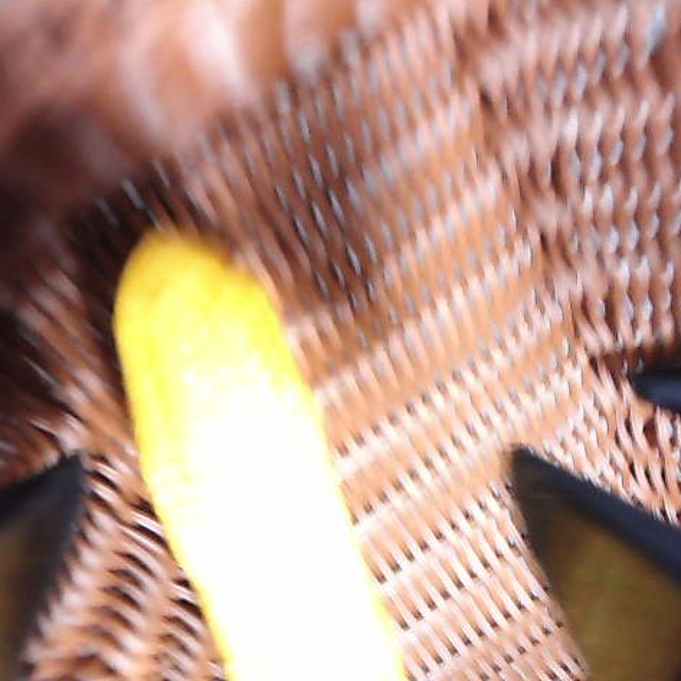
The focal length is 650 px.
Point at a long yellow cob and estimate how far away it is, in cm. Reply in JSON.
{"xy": [238, 471], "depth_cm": 16.1}
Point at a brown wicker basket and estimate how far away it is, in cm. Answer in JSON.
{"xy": [487, 205], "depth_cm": 20.4}
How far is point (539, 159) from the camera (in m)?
0.197
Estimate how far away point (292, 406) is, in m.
0.169
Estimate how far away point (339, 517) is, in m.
0.178
